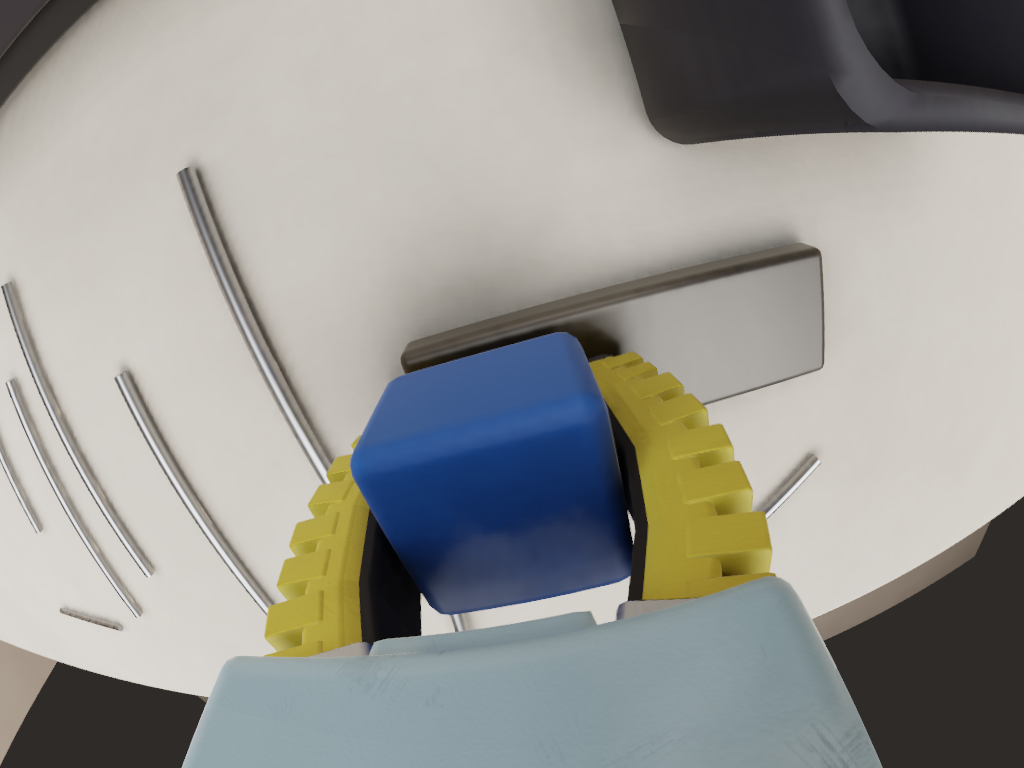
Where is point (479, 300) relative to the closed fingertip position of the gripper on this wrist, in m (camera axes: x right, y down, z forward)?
(-0.010, -0.040, 0.003)

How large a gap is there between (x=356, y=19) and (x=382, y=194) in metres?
0.058

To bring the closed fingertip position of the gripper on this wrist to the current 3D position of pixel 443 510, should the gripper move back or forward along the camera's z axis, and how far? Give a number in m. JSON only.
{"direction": "back", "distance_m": 0.055}

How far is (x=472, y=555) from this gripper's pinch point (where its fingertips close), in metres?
0.055

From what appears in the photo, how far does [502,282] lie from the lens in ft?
0.462

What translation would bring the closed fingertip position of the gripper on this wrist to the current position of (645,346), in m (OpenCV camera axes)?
(0.040, -0.025, -0.004)

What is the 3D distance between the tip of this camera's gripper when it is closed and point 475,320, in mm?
36

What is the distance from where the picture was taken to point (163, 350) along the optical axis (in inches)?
5.80

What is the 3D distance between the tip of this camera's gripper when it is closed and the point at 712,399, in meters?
0.067

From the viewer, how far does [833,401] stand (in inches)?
6.34

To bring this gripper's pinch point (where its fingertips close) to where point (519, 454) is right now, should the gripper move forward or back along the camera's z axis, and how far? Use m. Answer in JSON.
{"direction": "back", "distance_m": 0.060}

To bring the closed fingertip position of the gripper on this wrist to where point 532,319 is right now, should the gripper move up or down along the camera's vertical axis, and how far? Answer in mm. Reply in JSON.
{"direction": "up", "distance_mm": 32}

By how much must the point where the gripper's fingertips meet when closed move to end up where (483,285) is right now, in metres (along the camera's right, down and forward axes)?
(-0.009, -0.044, 0.001)

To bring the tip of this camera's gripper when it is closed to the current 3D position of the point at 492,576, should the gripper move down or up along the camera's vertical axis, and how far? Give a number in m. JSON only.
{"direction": "down", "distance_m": 0.027}

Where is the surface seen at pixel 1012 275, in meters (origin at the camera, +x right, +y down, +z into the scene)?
(0.255, -0.055, 0.134)

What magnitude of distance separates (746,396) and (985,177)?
16.4 cm

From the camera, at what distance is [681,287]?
0.419 ft

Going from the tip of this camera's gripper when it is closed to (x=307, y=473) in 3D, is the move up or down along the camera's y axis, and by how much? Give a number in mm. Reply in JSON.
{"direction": "down", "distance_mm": 22}

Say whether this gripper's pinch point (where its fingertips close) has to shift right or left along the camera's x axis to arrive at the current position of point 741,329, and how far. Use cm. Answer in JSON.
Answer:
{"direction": "right", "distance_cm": 7.2}

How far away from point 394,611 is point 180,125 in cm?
16.3
